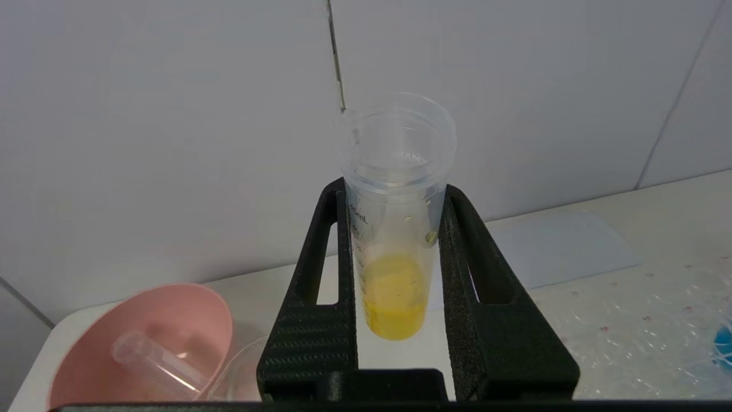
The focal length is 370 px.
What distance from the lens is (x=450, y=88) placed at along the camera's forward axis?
14.90 inches

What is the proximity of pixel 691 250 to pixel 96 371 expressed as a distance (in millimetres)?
648

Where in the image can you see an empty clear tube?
(155, 366)

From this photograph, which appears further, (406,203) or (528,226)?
(528,226)

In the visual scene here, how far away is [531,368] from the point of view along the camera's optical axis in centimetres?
6.5

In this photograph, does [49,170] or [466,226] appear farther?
[49,170]

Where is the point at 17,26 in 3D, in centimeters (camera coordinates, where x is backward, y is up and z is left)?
(-28.1, 13.5, 26.4)

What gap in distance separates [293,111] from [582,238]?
1.248 feet

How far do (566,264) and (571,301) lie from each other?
0.178 ft

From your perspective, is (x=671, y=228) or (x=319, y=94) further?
(x=671, y=228)

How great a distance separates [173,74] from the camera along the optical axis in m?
0.321

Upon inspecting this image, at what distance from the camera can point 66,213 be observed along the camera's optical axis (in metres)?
0.373

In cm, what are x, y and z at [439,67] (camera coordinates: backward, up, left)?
(-36.3, 13.3, -7.6)

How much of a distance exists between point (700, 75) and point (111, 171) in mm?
652

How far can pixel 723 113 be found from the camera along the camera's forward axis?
0.466 metres

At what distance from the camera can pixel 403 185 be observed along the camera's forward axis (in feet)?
0.331

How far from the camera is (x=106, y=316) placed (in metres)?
0.354

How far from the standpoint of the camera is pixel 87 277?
1.408ft
